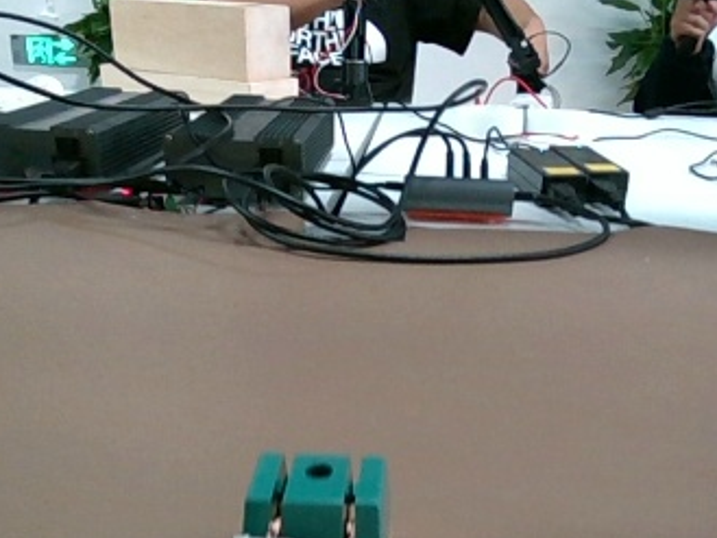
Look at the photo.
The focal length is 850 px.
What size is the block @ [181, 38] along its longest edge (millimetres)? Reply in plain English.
Judging from the image, the block @ [181, 38] is about 260 mm long.

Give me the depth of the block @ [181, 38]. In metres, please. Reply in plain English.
The camera sees the block @ [181, 38] at a depth of 1.167 m.

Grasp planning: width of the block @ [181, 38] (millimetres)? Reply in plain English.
The block @ [181, 38] has a width of 100 mm.

